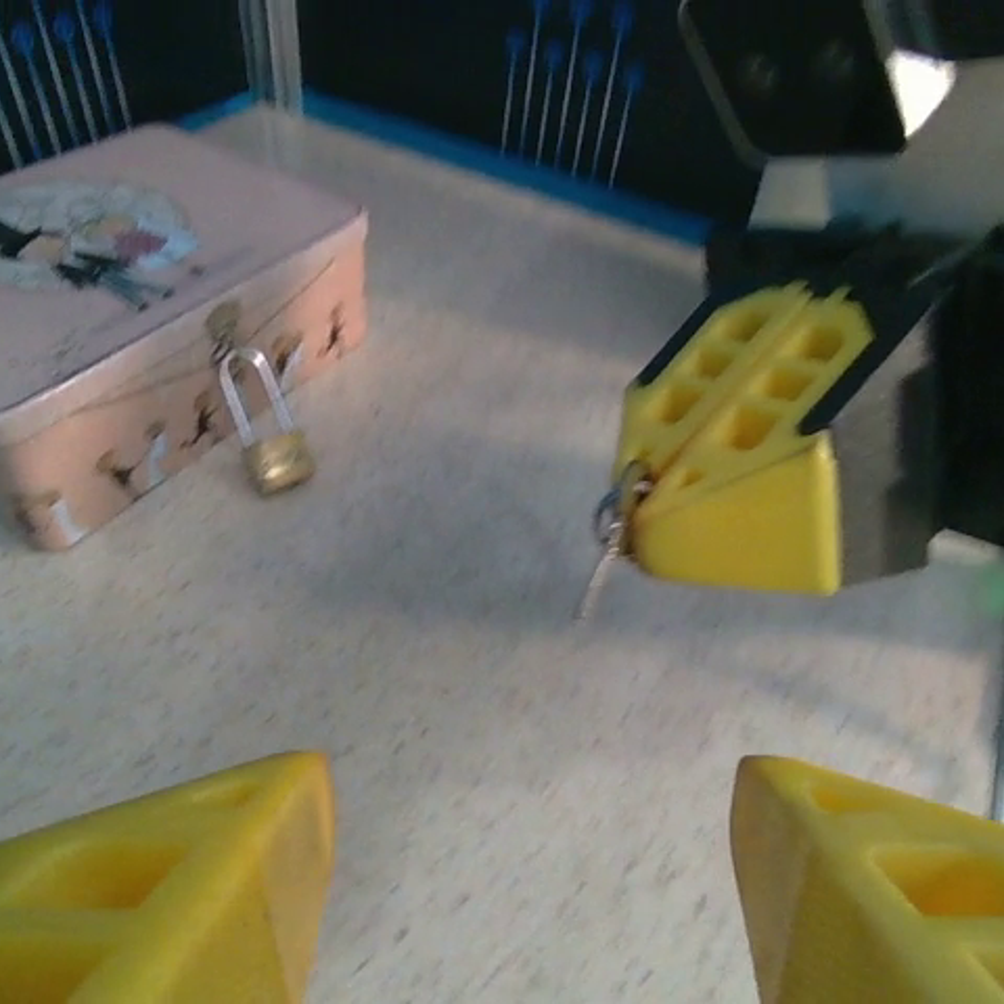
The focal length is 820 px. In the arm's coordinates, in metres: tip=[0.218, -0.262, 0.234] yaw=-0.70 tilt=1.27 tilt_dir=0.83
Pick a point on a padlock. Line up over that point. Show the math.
Padlock: at (272, 448)
Spot straight below the gripper: below the picture
Offset right in the picture ≈ -0.110 m
Offset up in the picture ≈ 0.270 m
Picture right, in the arm's axes = (cos(yaw), sin(yaw)) = (cos(-0.70), sin(-0.70)) = (0.765, -0.644)
Picture up, in the arm's axes = (-sin(yaw), cos(yaw)) = (0.644, 0.765)
Move = offset right × picture right + offset up × picture up = -0.110 × (0.765, -0.644) + 0.270 × (0.644, 0.765) = (0.090, 0.277) m
Goal = tip + move = (0.218, -0.262) + (0.090, 0.277) = (0.308, 0.015) m
Length of the move = √(0.090² + 0.277²) = 0.291 m
Lined up already (within 0.02 m)? 0.291 ≥ 0.02, so no
